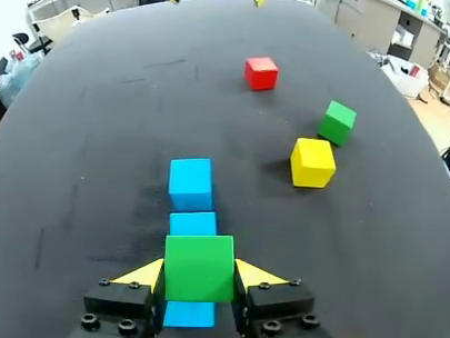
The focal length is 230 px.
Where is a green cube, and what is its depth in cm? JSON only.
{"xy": [199, 267], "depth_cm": 9.6}
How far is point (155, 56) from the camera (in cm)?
33.0
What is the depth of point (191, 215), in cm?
15.5
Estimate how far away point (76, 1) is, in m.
1.939
